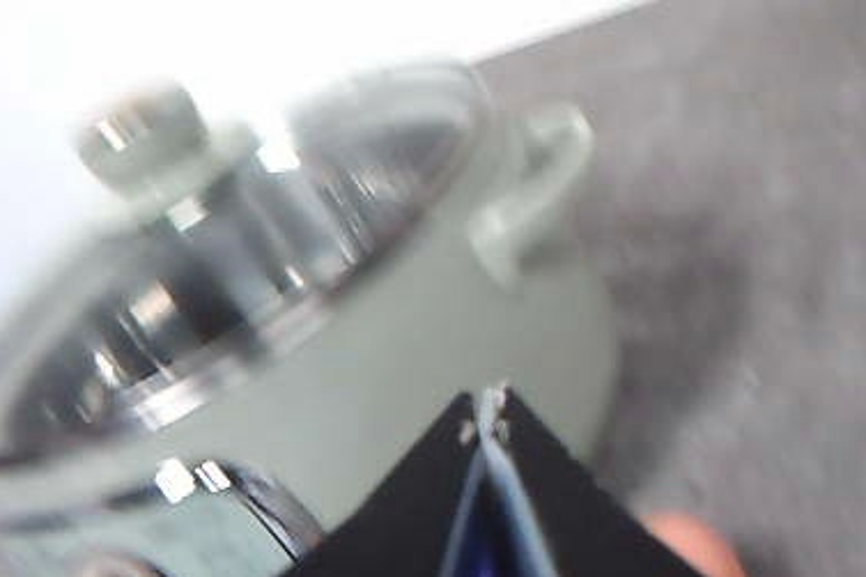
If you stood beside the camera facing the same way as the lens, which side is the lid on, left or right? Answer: left
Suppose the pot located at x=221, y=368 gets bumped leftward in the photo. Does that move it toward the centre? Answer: no
